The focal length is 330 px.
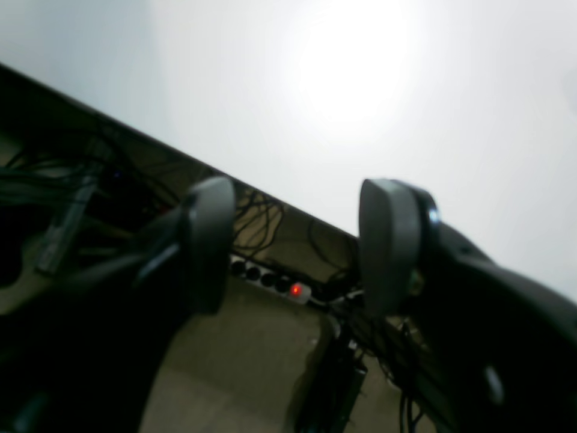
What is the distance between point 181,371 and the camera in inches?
37.41

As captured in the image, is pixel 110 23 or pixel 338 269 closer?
pixel 110 23

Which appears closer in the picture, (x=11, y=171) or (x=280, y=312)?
(x=11, y=171)

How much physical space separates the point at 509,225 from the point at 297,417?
3.092ft

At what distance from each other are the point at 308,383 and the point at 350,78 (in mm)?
940

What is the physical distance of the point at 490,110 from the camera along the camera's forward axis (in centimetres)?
21.3

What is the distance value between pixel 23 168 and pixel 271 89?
0.961m

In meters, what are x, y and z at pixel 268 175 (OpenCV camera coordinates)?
(-0.012, -0.025, 0.207)

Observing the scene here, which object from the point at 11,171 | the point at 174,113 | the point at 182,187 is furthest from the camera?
the point at 182,187

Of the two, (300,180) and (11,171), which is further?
(11,171)

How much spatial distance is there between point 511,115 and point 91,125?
0.975m

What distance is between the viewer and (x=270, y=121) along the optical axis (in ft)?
0.683

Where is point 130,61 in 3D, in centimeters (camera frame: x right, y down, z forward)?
(-9.8, -9.6, 20.6)

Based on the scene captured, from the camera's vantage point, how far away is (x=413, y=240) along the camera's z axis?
8.1cm

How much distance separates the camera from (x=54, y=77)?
20.4 cm

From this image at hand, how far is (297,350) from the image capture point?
957 mm

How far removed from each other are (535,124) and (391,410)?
0.986 meters

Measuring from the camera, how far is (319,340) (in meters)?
0.961

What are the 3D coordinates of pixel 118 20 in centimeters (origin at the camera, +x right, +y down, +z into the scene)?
(-10.6, -12.2, 20.7)

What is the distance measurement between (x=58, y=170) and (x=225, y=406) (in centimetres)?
79.1

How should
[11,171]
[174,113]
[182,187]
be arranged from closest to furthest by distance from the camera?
[174,113] → [11,171] → [182,187]

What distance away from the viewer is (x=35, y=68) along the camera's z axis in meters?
0.204

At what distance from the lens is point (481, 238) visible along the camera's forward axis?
210 mm
